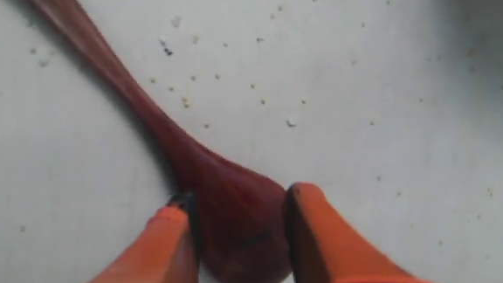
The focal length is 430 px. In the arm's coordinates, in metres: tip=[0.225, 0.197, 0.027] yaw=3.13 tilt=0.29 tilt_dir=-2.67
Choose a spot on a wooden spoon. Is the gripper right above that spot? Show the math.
Wooden spoon: at (94, 46)
Going straight down, the gripper lands at: (224, 190)
Offset right in the image ~ -0.040 m
Offset up in the image ~ 0.048 m
Image right, in the arm's axes = (cos(yaw), sin(yaw)) = (cos(3.13), sin(3.13)) = (-1.000, 0.012)
Image up, in the arm's axes = (-sin(yaw), cos(yaw)) = (-0.012, -1.000)
Move = offset right * image right + offset up * image up = -0.040 * (-1.000, 0.012) + 0.048 * (-0.012, -1.000) = (0.039, -0.048) m
Goal = tip + move = (0.225, 0.197) + (0.039, -0.048) = (0.264, 0.149) m
Length of the move = sqrt(0.039**2 + (-0.048)**2) = 0.062 m
Lined up (within 0.02 m)? 0.062 >= 0.02, so no
